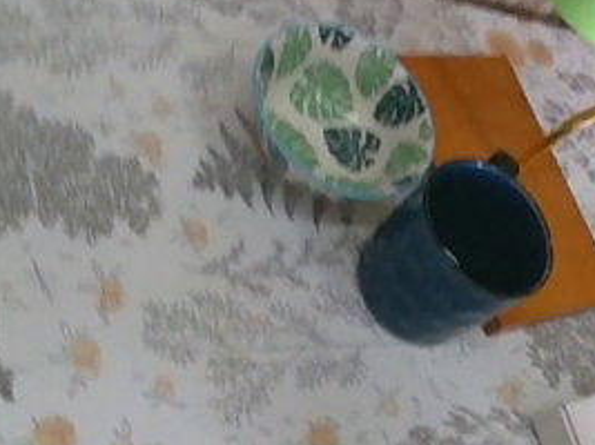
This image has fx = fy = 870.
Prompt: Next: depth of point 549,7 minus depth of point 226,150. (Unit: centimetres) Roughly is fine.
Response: 23 cm

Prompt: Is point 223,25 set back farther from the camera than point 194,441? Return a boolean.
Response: true

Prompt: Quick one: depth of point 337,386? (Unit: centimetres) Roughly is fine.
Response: 49 cm

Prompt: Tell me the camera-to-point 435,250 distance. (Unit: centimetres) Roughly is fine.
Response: 46 cm

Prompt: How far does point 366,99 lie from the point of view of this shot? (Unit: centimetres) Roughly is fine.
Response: 57 cm

